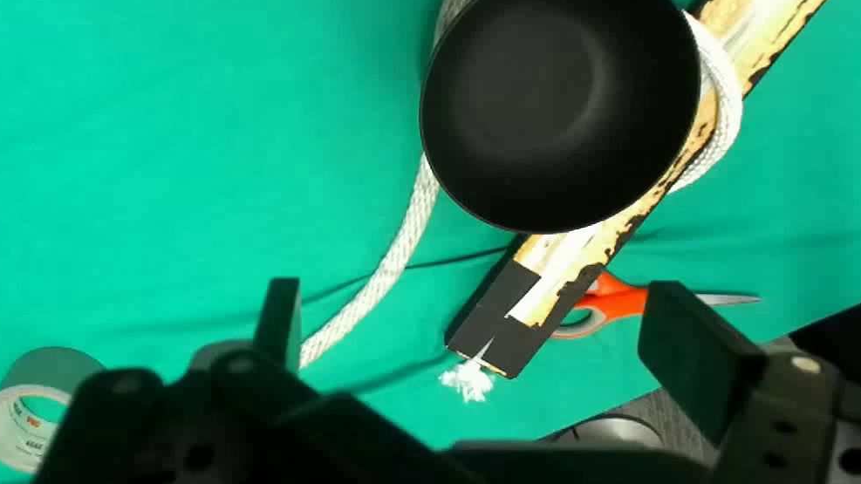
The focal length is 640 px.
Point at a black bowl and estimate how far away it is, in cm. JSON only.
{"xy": [562, 92], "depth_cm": 44.6}
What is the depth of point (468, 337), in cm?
53.0
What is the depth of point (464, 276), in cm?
52.1
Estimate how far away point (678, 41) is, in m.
0.382
